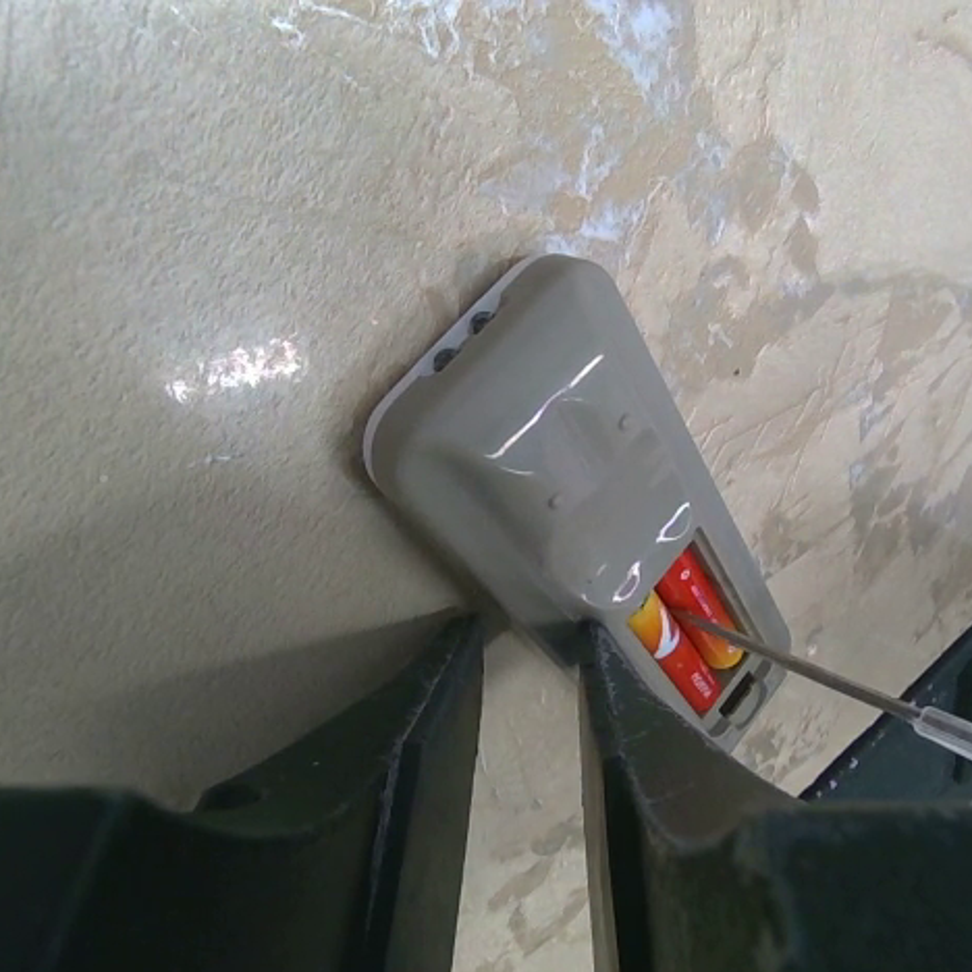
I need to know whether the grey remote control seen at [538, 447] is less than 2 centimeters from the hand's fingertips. no
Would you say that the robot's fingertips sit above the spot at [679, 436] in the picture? no
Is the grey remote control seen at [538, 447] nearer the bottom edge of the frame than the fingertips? no
